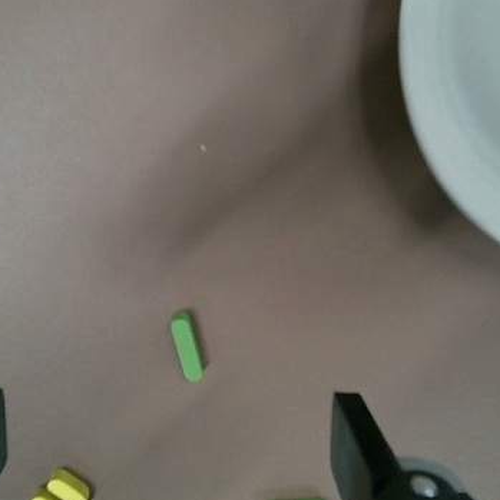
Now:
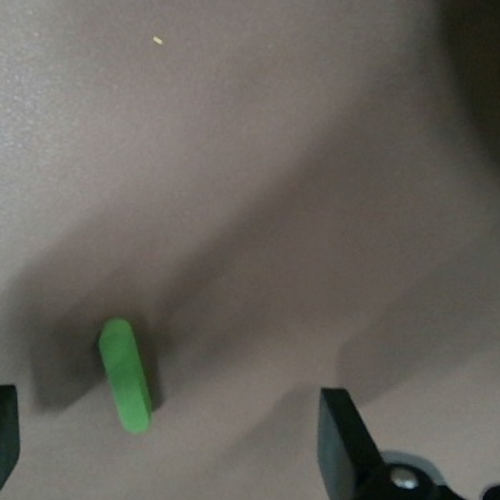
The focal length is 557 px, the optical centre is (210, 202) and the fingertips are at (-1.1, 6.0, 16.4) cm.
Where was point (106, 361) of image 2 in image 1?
[175, 337]
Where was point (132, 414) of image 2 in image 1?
[191, 370]
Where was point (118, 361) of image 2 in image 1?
[183, 336]
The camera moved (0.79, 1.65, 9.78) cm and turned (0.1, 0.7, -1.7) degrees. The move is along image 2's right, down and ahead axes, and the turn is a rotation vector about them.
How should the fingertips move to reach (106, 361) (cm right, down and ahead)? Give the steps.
Same point in image 1: (175, 337)
Lens distortion: small
Without the rotation = (175, 337) rotated by (-0.1, -0.7, 1.7) degrees = (164, 337)
Disparity in x = 164 − 106 = 58 px
Pixels from centre = 164 − 210 = -46 px
Depth = (focal length × move right − pixels from centre × move ahead) / disparity = (557 × 0.79 − (-46) × 9.78) / 58 = (440.03 − (-449.88)) / 58 = 889.91 / 58 = 15.3 cm
Right of the camera = (x − centre x) × depth / focal length = (106 − 210) × 15.3 / 557 = -2.9 cm
Down from the camera = (y − centre y) × depth / focal length = (361 − 202) × 15.3 / 557 = 4.4 cm
From the fingertips = (right, down, depth) − fingertips = (-2.9, 4.4, 15.3) − (-1.1, 6.0, 16.4) = (-1.8, -1.6, -1.1) cm
Between the fingers? maybe
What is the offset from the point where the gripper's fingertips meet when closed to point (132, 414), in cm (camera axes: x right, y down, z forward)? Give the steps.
Same point in image 1: (191, 370)
Lens distortion: small
Without the rotation = (191, 370) rotated by (-0.1, -0.7, 1.7) degrees = (179, 370)
Disparity in x = 179 − 132 = 47 px
Pixels from centre = 179 − 210 = -31 px
Depth = (focal length × move right − pixels from centre × move ahead) / disparity = (557 × 0.79 − (-31) × 9.78) / 47 = (440.03 − (-303.18)) / 47 = 743.21 / 47 = 15.8 cm
Right of the camera = (x − centre x) × depth / focal length = (132 − 210) × 15.8 / 557 = -2.2 cm
Down from the camera = (y − centre y) × depth / focal length = (414 − 202) × 15.8 / 557 = 6.0 cm
From the fingertips = (right, down, depth) − fingertips = (-2.2, 6.0, 15.8) − (-1.1, 6.0, 16.4) = (-1.1, 0.0, -0.6) cm
Between the fingers? yes
